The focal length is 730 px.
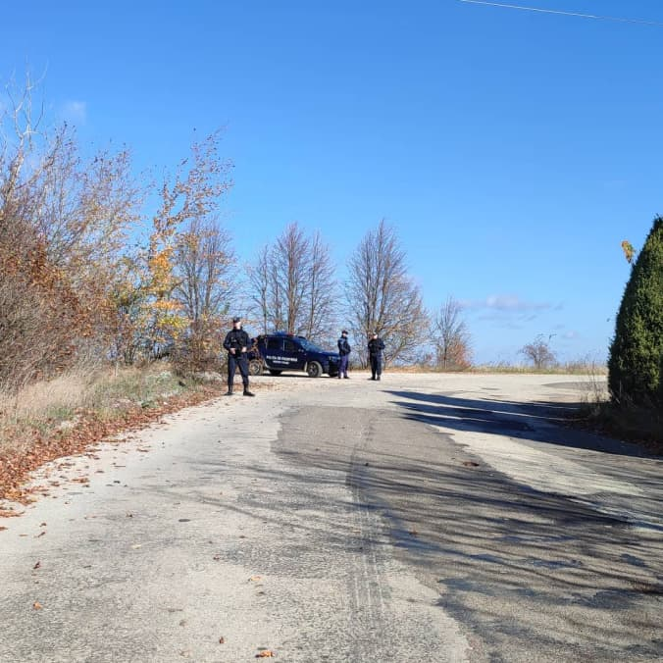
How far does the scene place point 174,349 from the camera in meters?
21.3

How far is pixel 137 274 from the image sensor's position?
789 inches

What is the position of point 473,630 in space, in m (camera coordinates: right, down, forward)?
(0.76, 1.61, 3.92)

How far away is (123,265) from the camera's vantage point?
19641mm

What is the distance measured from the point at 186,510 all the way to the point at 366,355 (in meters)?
44.2

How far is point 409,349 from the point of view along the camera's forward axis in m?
50.0

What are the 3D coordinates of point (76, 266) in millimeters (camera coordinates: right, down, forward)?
(-5762, -1471, 16422)

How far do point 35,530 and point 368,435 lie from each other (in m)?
6.67

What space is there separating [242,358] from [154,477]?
11.1 meters

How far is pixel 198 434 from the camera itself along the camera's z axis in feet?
39.3

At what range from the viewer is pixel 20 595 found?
14.5 ft

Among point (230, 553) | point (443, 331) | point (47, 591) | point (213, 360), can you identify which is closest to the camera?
point (47, 591)

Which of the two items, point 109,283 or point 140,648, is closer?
point 140,648

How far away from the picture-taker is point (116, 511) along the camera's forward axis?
6668 millimetres

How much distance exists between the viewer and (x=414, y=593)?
14.7 ft

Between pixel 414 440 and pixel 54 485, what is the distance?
567cm

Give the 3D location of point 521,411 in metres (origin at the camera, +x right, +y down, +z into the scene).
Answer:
(4.77, 2.01, 18.31)

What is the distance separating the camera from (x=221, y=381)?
23469 millimetres

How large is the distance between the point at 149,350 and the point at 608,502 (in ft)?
51.8

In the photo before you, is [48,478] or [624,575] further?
[48,478]

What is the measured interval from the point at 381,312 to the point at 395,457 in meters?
40.5

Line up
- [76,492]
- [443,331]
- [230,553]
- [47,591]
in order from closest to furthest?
1. [47,591]
2. [230,553]
3. [76,492]
4. [443,331]

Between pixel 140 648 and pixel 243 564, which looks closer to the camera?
pixel 140 648
